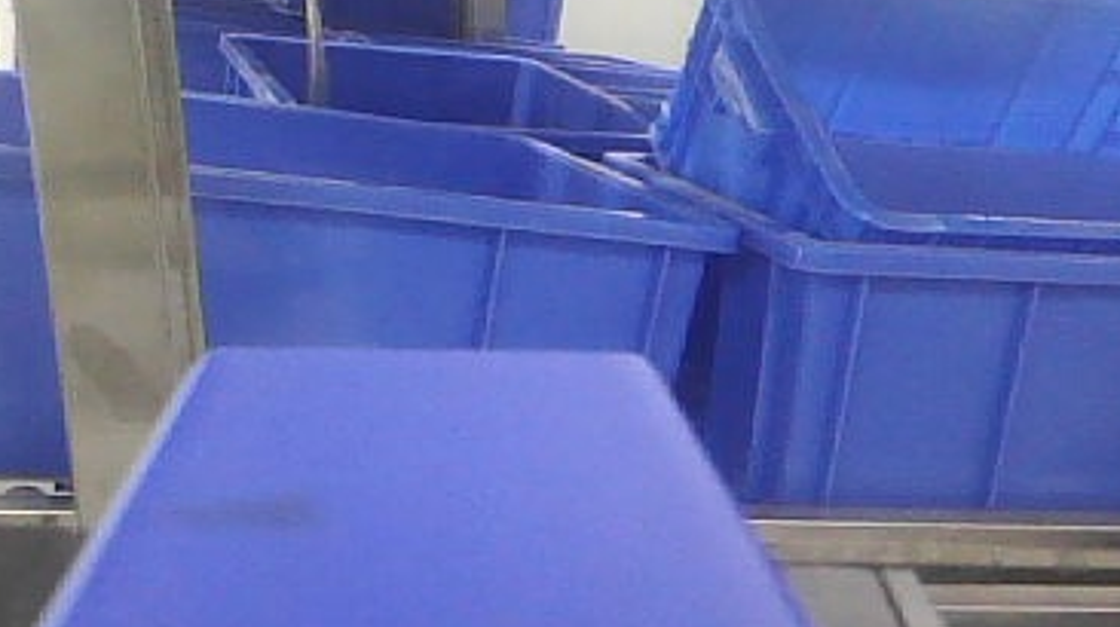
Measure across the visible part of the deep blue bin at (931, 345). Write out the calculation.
Real size ~ 14.9 cm
Edges: (906, 505), (947, 248)
Apparent size = sqrt((947 - 906)**2 + (505 - 248)**2) = 260 px
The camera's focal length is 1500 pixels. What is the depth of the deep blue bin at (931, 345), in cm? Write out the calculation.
Depth = focal length * real size / apparent size = 1500 * 14.9 / 260 = 86.0 cm
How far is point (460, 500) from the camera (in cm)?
8.8
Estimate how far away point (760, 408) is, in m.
0.845
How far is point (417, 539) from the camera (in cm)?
8.3
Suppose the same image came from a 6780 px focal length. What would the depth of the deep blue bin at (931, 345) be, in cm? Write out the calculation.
Depth = focal length * real size / apparent size = 6780 * 14.9 / 260 = 388.5 cm
